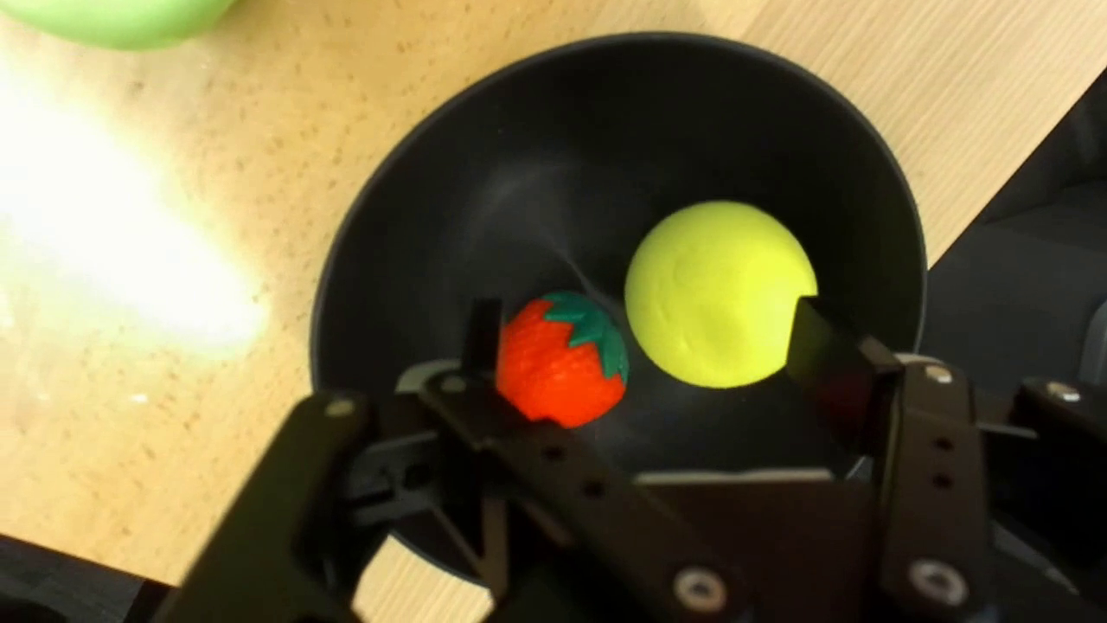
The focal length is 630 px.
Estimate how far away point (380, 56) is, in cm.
19.1
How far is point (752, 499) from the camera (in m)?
0.089
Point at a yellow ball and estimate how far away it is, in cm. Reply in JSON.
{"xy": [720, 275], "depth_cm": 18.6}
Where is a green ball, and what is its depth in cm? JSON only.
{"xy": [136, 27], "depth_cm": 14.5}
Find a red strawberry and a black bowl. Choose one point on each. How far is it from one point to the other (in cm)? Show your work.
Red strawberry: at (563, 349), depth ≈ 19.8 cm
Black bowl: at (632, 126), depth ≈ 19.9 cm
Difference in the image plane ≈ 7.3 cm
Depth difference = 19.9 - 19.8 = 0.1 cm
Total distance = √(difference in the image plane² + depth difference²) = √(7.3² + 0.1²) = 7.3 cm
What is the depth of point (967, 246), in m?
1.174
